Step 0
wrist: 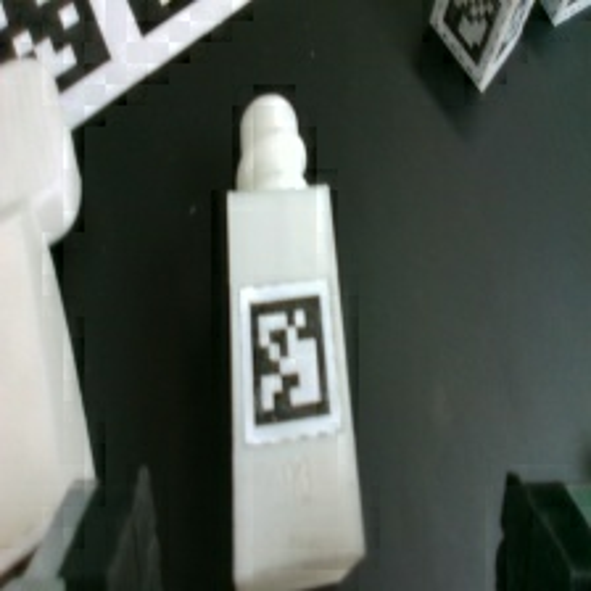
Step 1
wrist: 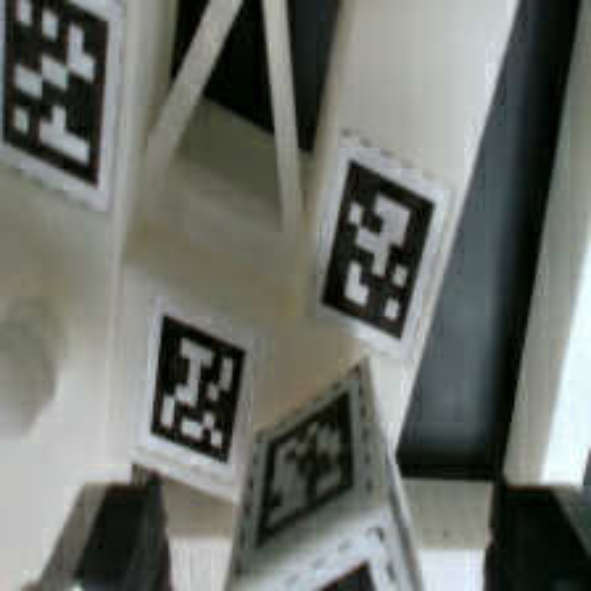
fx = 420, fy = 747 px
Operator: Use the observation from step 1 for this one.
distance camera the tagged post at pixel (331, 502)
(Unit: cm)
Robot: 7.4
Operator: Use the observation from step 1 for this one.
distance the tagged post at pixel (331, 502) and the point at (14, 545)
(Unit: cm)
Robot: 9.5
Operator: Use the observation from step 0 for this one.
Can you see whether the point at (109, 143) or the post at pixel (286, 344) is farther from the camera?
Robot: point at (109, 143)
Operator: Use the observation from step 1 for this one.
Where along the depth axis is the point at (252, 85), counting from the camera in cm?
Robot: 18.1
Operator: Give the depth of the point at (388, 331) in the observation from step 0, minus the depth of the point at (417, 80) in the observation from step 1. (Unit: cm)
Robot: 6.2
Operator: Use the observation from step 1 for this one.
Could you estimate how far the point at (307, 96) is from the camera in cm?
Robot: 18.2
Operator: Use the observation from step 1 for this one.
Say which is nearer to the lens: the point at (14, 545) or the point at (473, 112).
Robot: point at (473, 112)
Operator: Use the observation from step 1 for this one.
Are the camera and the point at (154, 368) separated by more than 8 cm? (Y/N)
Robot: Y
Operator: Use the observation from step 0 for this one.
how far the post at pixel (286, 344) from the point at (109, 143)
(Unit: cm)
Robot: 9.1
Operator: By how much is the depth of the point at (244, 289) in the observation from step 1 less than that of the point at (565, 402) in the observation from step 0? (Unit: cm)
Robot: 4.6
